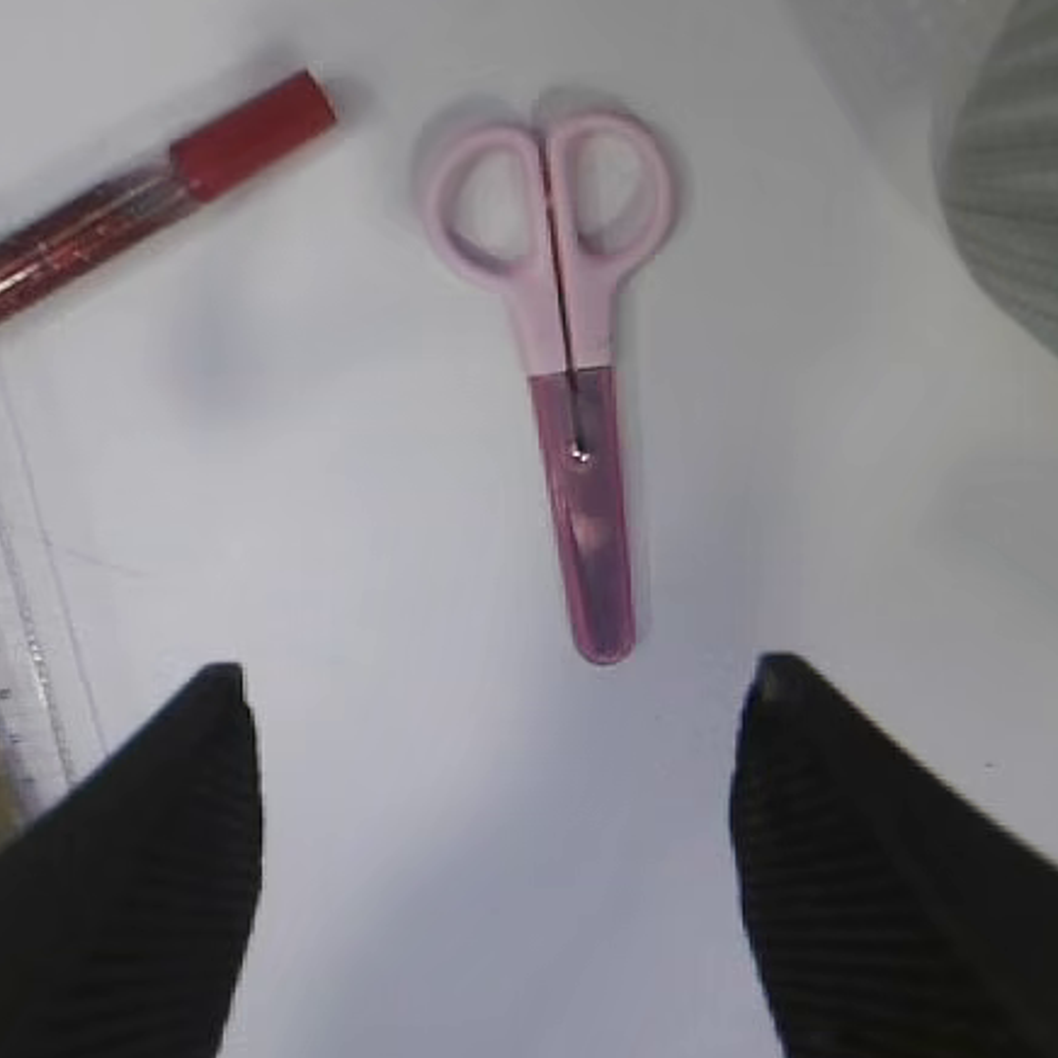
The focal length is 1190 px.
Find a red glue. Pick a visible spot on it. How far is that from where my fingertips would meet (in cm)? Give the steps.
Where the fingertips would meet: at (493, 693), depth ≈ 12.1 cm
Red glue: at (42, 260), depth ≈ 24.0 cm
Forward = object depth - fingertip depth = 24.0 - 12.1 = 11.9 cm
Right of the fingertips ≈ -9.2 cm
Down from the fingertips ≈ -6.2 cm
Total distance = sqrt(forward^2 + right^2 + down^2) = sqrt(11.9^2 + (-9.2)^2 + (-6.2)^2) = 16.3 cm
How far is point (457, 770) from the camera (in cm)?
27.9
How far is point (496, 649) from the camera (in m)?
0.27
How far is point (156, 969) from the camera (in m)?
0.09
